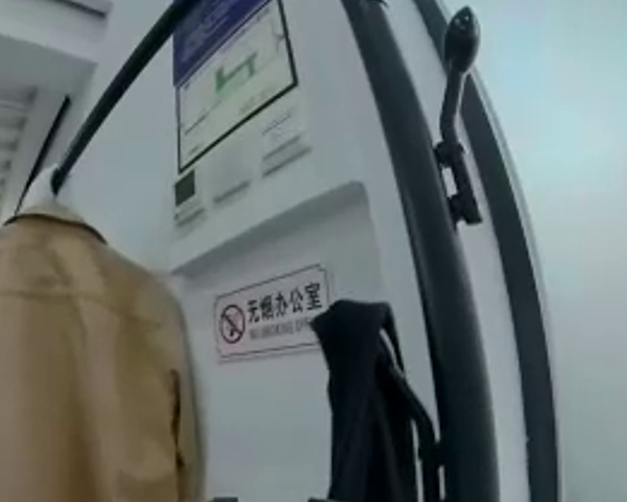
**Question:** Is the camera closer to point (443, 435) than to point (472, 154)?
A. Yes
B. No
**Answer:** A. Yes

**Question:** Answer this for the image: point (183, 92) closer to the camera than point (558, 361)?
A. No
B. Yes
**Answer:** A. No

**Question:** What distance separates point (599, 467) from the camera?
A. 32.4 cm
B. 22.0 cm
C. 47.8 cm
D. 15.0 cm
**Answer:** C. 47.8 cm

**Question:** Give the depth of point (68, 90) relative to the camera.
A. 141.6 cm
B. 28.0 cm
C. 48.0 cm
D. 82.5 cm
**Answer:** A. 141.6 cm

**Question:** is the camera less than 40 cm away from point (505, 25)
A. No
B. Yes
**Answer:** A. No

